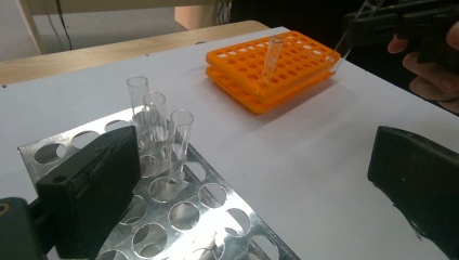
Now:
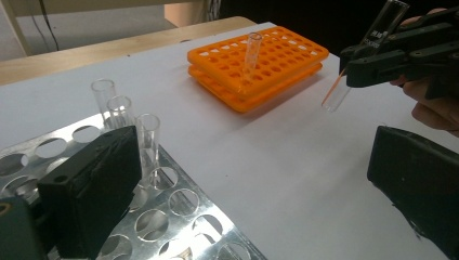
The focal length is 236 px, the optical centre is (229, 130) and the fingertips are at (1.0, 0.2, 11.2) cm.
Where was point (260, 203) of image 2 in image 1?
[277, 201]
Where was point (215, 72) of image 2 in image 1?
[234, 73]
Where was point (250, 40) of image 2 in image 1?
[271, 43]
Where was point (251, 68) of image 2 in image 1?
[269, 71]
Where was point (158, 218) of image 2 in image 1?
[188, 210]
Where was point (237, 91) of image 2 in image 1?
[255, 93]
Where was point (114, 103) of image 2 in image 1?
[149, 98]
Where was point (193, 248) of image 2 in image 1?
[219, 240]
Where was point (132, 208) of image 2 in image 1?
[163, 199]
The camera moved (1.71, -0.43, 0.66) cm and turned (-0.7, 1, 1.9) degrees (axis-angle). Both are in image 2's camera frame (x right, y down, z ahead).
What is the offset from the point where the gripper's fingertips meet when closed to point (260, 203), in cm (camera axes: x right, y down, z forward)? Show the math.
In image 1: (277, 201)
Lens distortion: small
Without the rotation = (277, 201) rotated by (0.7, -1, -1.9) degrees = (275, 196)
Parallax in x = 275 - 260 = 15 px
Pixels from centre = 275 - 229 = 46 px
Depth = (focal length * move right - pixels from centre * move ahead) / parallax = (236 * 1.71 - 46 * 0.66) / 15 = (403.56 - 30.36) / 15 = 373.2 / 15 = 24.9 cm
Right of the camera = (x - centre x) * depth / focal length = (260 - 229) * 24.9 / 236 = 3.3 cm
Down from the camera = (y - centre y) * depth / focal length = (203 - 130) * 24.9 / 236 = 7.7 cm
From the fingertips = (right, down, depth) - fingertips = (3.3, 7.7, 24.9) - (1.0, 0.2, 11.2) = (2.3, 7.5, 13.7) cm
Would the fingertips close on that exact spot? no
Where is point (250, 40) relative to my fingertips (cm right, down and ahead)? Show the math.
In image 1: (271, 43)
Lens distortion: small
Without the rotation = (271, 43) rotated by (0.7, -1, -1.9) degrees = (264, 39)
Parallax in x = 264 - 250 = 14 px
Pixels from centre = 264 - 229 = 35 px
Depth = (focal length * move right - pixels from centre * move ahead) / parallax = (236 * 1.71 - 35 * 0.66) / 14 = (403.56 - 23.1) / 14 = 380.46 / 14 = 27.2 cm
Right of the camera = (x - centre x) * depth / focal length = (250 - 229) * 27.2 / 236 = 2.4 cm
Down from the camera = (y - centre y) * depth / focal length = (40 - 130) * 27.2 / 236 = -10.4 cm
From the fingertips = (right, down, depth) - fingertips = (2.4, -10.4, 27.2) - (1.0, 0.2, 11.2) = (1.4, -10.6, 16.0) cm
Would the fingertips close on that exact spot? no
